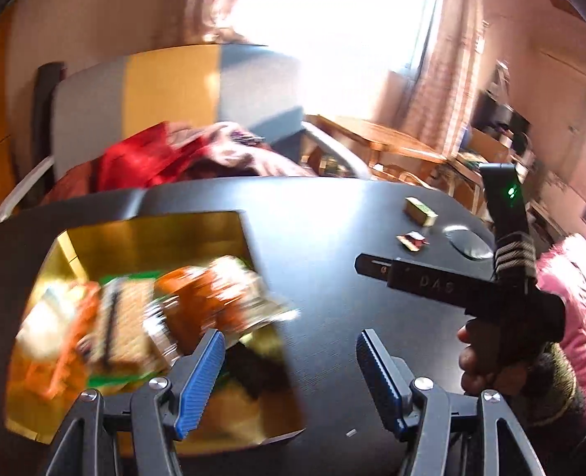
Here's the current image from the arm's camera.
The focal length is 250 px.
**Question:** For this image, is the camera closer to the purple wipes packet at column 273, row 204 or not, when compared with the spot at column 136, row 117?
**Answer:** I don't see the purple wipes packet anywhere in the frame.

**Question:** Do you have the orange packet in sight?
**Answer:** Yes

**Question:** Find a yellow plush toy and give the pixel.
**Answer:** I can't tell, because I don't see any yellow plush toy.

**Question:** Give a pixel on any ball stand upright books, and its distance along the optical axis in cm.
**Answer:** I can't spot any ball stand upright books.

